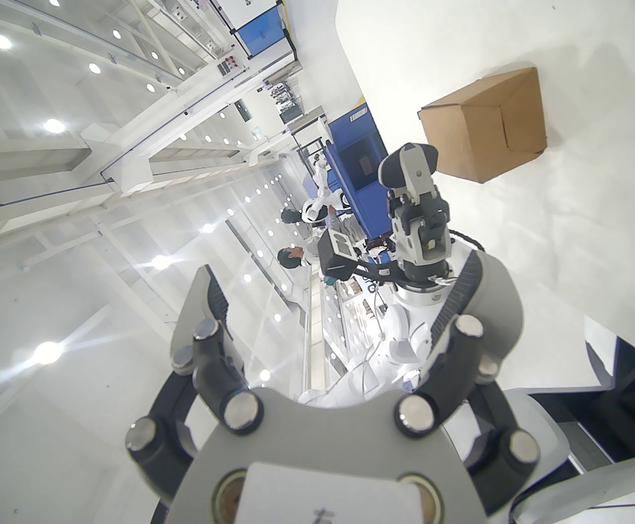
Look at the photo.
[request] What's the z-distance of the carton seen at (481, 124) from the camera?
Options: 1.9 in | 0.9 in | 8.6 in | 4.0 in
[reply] 8.6 in
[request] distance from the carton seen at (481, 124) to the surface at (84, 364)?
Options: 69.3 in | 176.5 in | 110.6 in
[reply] 176.5 in
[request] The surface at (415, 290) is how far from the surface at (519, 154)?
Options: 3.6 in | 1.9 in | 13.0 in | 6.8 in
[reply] 6.8 in
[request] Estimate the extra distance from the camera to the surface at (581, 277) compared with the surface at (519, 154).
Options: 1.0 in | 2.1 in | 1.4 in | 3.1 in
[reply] 1.4 in
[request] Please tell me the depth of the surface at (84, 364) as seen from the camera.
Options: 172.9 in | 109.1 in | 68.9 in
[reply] 109.1 in
